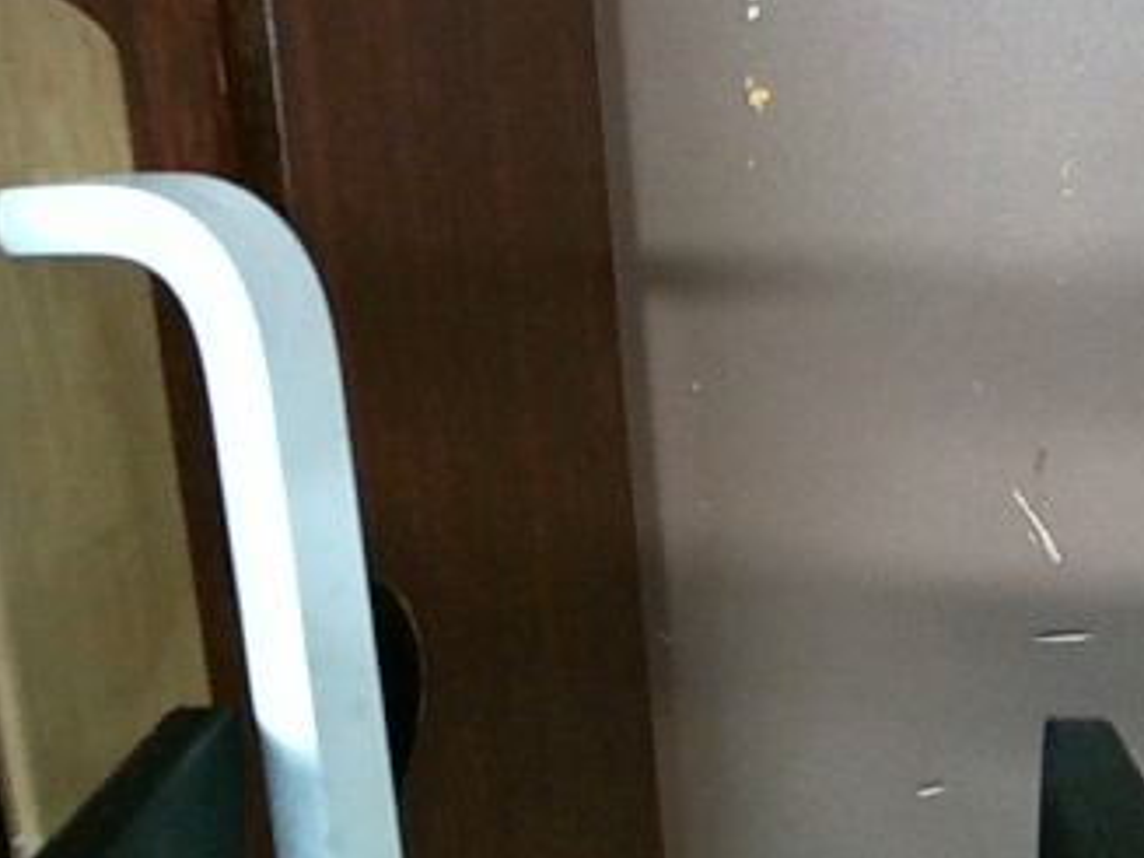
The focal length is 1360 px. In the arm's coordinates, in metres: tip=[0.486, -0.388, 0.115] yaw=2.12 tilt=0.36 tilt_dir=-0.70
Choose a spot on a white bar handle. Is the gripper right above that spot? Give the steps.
White bar handle: at (285, 537)
Where the gripper would land: (883, 422)
Offset right in the image ≈ -0.024 m
Offset up in the image ≈ 0.037 m (as if seen from straight overhead; perspective puts the point's pixel below the landing spot)
Image right, in the arm's axes = (cos(yaw), sin(yaw)) = (cos(2.12), sin(2.12)) = (-0.522, 0.853)
Image up, in the arm's axes = (-sin(yaw), cos(yaw)) = (-0.853, -0.522)
Move = offset right * image right + offset up * image up = -0.024 * (-0.522, 0.853) + 0.037 * (-0.853, -0.522) = (-0.019, -0.040) m
Target = tip + move = (0.486, -0.388) + (-0.019, -0.040) = (0.467, -0.428) m
Distance to move = sqrt((-0.019)^2 + (-0.040)^2) = 0.044 m
Lined up (within 0.02 m)? 0.044 >= 0.02, so no
